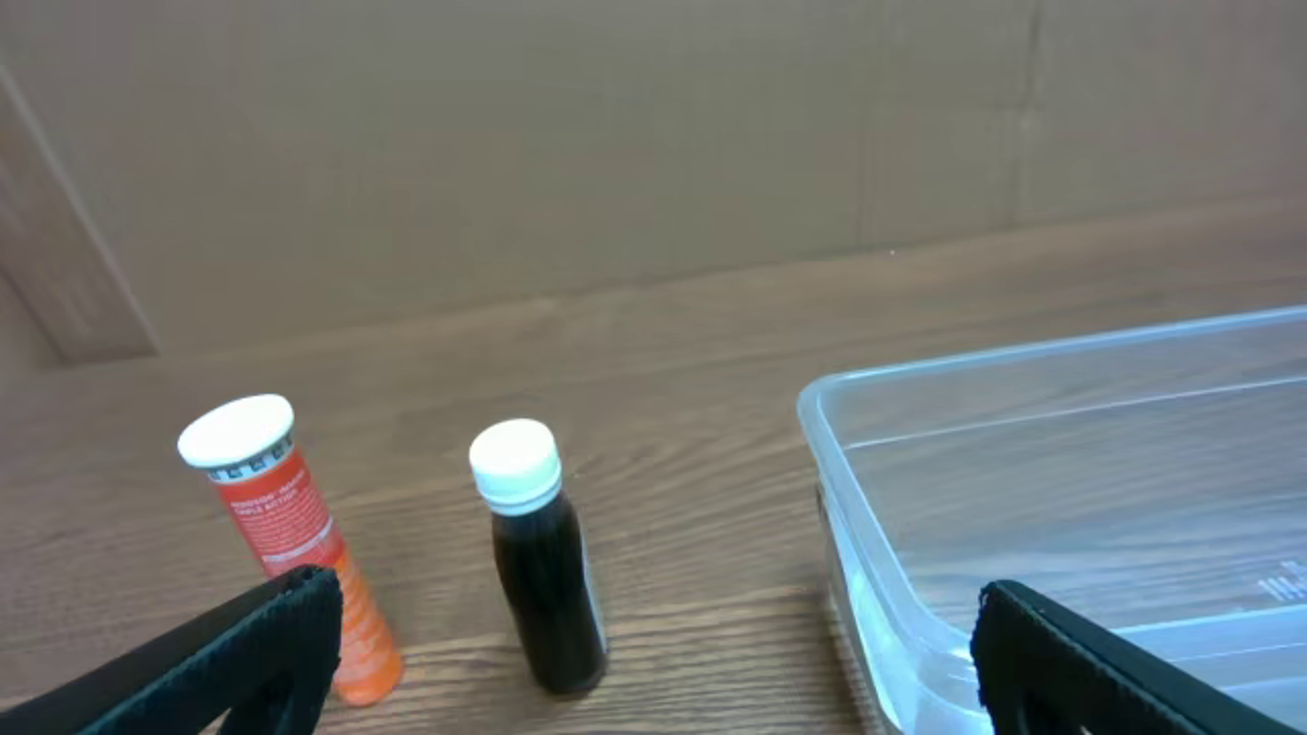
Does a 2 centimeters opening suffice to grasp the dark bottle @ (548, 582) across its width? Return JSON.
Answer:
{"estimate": false}
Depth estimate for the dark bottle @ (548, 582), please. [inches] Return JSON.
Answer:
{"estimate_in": 9.2}
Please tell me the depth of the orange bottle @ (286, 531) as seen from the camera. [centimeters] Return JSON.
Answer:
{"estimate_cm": 22.4}
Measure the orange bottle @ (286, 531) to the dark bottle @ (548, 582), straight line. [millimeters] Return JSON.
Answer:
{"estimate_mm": 90}
